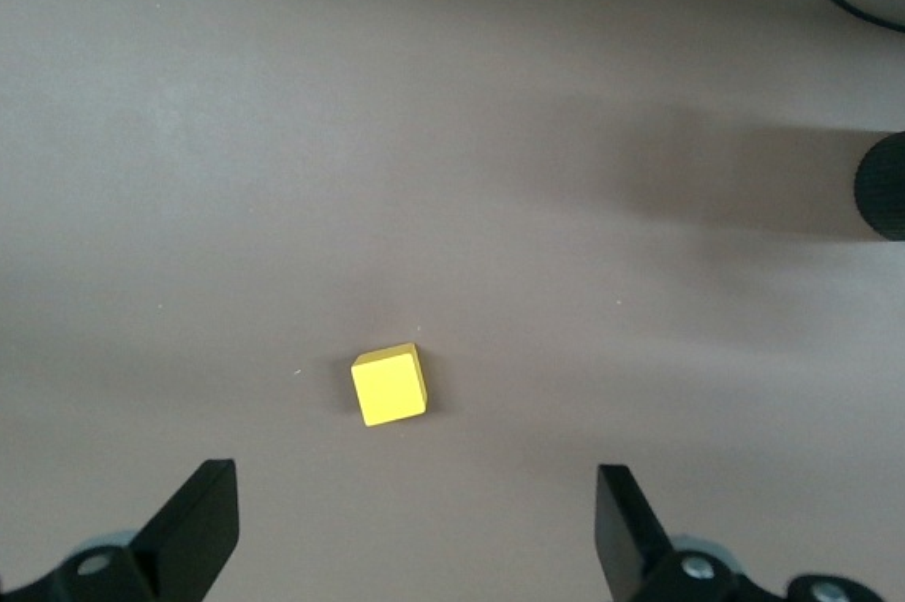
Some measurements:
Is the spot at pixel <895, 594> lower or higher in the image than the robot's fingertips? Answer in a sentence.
In the image, the spot at pixel <895, 594> appears lower than the robot's fingertips.
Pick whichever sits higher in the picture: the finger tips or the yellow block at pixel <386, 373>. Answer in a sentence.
The yellow block at pixel <386, 373> is higher in the picture.
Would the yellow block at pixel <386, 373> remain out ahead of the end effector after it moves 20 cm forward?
Yep
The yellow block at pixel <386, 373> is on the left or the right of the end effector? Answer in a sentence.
Aligning the TCP with the yellow block at pixel <386, 373> requires a shift to the left.
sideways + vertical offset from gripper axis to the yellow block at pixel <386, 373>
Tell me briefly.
Move 4.6 cm left and 6.8 cm down.
